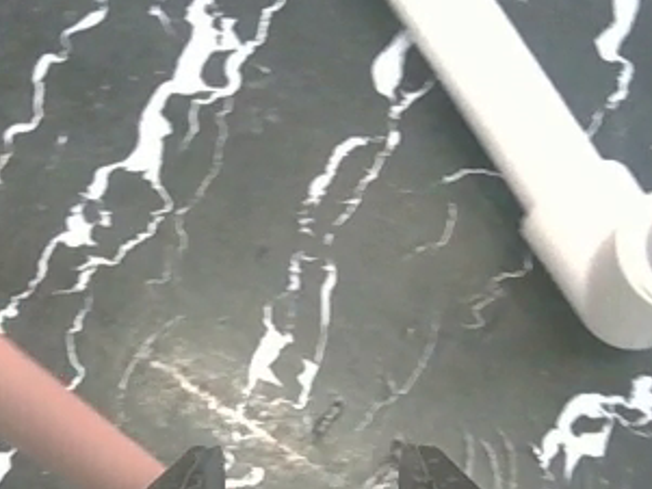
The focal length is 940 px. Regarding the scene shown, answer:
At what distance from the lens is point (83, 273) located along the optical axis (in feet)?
0.880

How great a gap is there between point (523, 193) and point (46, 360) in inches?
5.59

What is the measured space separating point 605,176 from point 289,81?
9.9 cm

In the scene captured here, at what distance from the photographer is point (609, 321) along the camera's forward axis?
9.93 inches

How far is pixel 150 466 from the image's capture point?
18.1cm

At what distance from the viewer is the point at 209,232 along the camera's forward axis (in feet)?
0.904

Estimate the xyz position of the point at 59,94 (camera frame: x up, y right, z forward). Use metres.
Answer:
(0.044, -0.080, 0.286)

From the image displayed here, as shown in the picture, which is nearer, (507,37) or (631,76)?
(507,37)

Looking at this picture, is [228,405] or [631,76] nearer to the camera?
[228,405]

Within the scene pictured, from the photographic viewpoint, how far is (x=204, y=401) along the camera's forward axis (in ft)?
0.851

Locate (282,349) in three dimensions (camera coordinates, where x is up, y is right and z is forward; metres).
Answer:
(-0.030, -0.012, 0.266)

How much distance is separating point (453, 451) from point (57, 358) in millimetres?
114

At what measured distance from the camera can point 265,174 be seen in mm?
283

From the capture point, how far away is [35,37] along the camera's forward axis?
291 millimetres

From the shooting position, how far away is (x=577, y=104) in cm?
29.9

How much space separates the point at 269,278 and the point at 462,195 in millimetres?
64

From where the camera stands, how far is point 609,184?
25.6cm

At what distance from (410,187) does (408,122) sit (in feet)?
0.070

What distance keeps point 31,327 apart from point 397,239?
0.355 ft

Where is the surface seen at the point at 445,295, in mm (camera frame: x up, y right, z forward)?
(-15, 35, 275)
